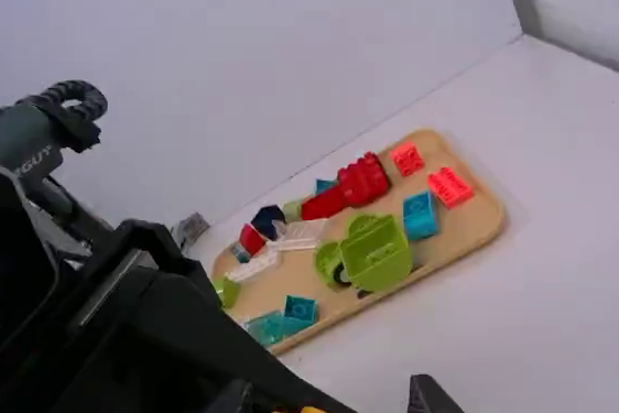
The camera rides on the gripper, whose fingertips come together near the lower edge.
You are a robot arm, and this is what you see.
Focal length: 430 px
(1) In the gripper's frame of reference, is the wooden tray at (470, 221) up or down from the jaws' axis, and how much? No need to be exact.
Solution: The up/down offset of the wooden tray at (470, 221) from the tool axis, in the gripper's own frame, is 4in down.
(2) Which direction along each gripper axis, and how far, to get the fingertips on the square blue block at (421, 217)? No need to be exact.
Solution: The gripper should go 4in right, 4in down and 14in forward.
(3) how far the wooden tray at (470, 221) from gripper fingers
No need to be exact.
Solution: Around 15in, I'd say.
